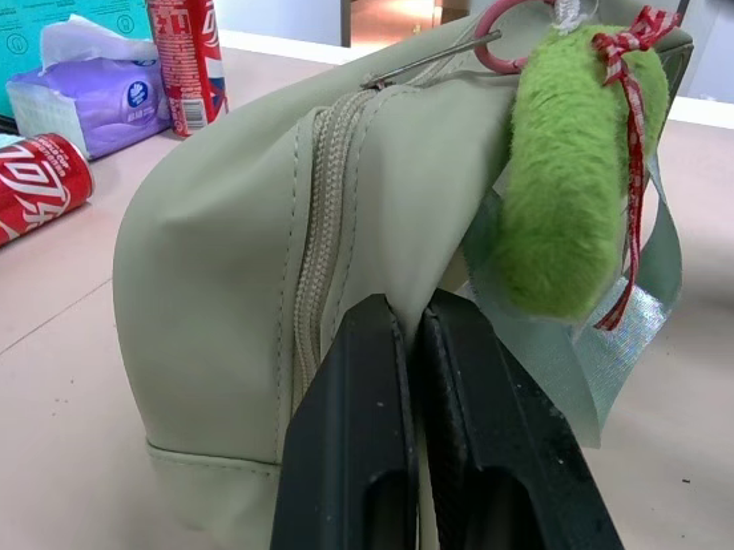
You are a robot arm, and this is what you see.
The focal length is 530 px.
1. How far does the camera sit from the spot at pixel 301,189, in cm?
The camera is 10.5 cm from the spot at pixel 301,189.
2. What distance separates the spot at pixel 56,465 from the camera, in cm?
Roughly 21.3 cm.
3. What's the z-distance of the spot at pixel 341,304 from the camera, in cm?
10.8 cm, roughly.
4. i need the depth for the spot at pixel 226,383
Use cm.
It's about 12.4 cm away.
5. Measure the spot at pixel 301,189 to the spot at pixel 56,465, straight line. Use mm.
The distance is about 186 mm.
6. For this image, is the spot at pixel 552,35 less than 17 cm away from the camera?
yep
